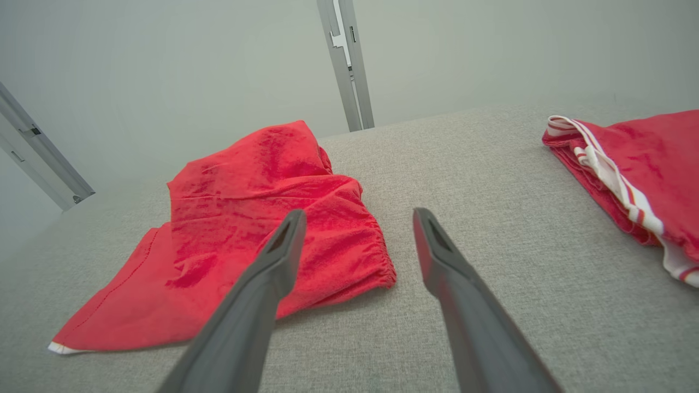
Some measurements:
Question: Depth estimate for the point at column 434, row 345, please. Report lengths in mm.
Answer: 168 mm

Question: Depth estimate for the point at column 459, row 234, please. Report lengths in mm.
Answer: 224 mm

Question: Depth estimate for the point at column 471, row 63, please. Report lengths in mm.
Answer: 670 mm

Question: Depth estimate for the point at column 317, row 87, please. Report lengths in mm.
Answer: 722 mm

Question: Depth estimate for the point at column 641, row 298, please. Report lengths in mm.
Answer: 158 mm

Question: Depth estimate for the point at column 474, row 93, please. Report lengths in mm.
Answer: 711 mm

